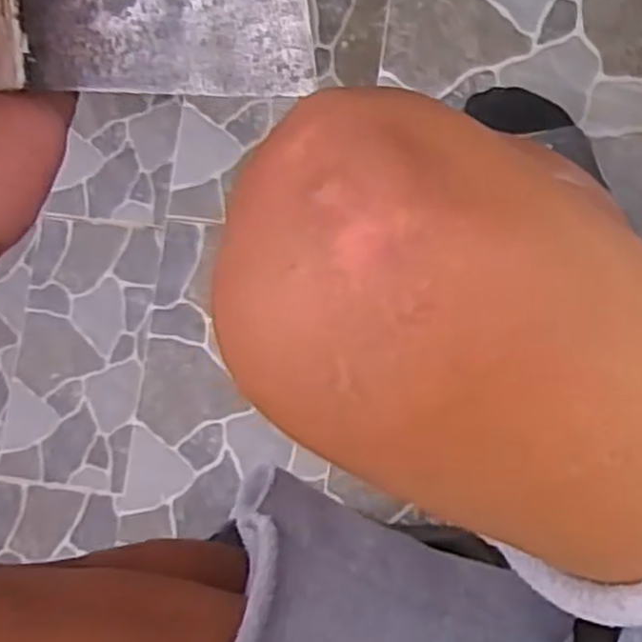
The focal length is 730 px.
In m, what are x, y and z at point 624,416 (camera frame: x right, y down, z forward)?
(0.081, 0.025, 0.186)

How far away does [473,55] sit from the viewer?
0.672 m

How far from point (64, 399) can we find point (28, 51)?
1097mm

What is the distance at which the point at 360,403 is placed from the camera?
19.3 centimetres

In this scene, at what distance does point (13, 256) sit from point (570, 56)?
45.06 inches

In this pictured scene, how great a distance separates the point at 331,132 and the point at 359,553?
0.266 meters

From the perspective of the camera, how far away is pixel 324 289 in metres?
0.183

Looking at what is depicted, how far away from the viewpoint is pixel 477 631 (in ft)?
1.275

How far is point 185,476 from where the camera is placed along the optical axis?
99.3cm

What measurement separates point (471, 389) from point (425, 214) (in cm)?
4.4

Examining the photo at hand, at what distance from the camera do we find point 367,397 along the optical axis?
192mm

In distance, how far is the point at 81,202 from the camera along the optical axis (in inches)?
49.26

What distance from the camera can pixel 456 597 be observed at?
16.00 inches

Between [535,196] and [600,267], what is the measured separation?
2.6 centimetres

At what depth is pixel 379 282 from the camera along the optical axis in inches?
7.01

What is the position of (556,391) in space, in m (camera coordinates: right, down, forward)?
(0.061, 0.018, 0.182)

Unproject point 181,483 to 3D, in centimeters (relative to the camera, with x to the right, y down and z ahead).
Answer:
(-15.3, 19.0, 99.0)
